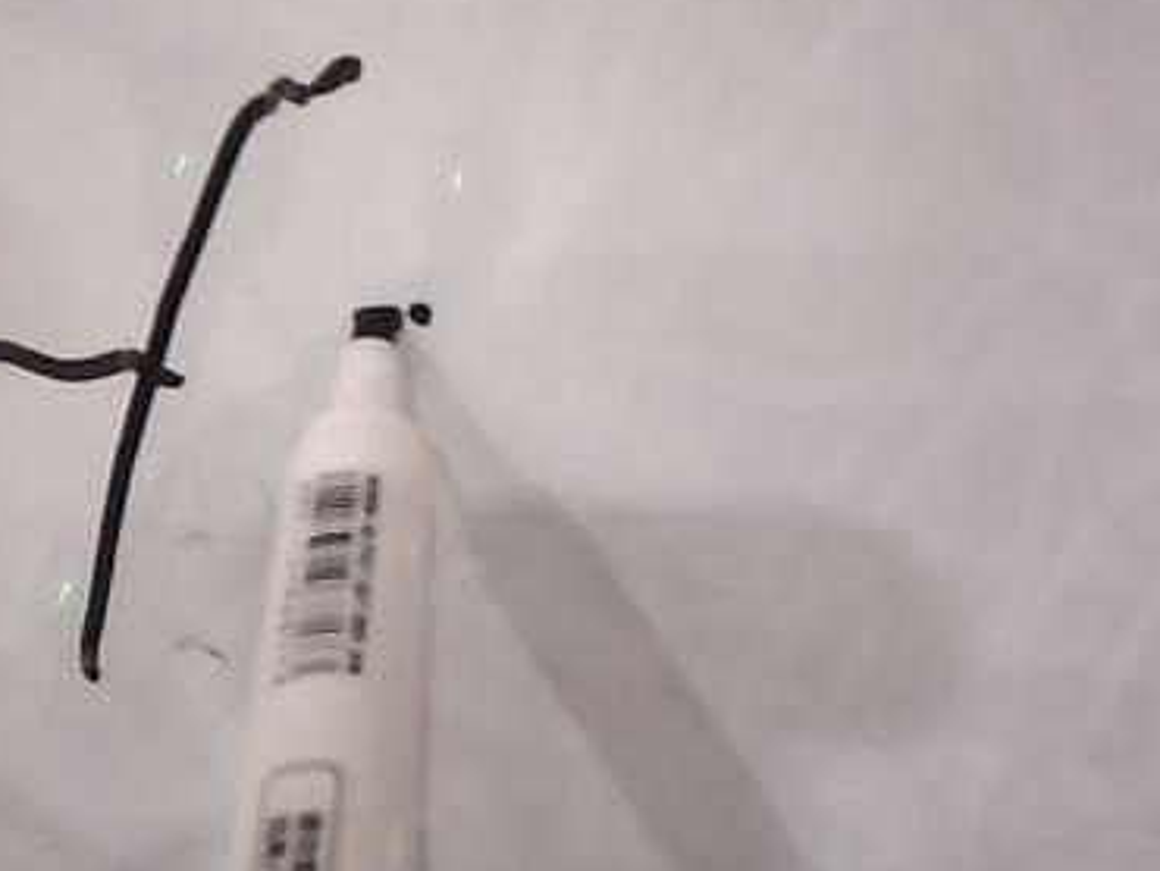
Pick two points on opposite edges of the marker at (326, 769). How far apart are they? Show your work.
Physical size ≈ 1.4 cm
Edges: (244, 764), (425, 775)
Size in pixels = √((425 − 244)² + (775 − 764)²) = 181 px
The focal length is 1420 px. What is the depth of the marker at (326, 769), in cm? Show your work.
Distance = focal length × physical size / size in pixels = 1420 × 1.4 / 181 = 11.0 cm
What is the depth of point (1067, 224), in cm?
13.4
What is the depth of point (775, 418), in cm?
15.0
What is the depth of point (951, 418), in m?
0.144
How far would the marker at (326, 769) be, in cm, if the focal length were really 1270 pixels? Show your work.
Distance = focal length × physical size / size in pixels = 1270 × 1.4 / 181 = 9.8 cm
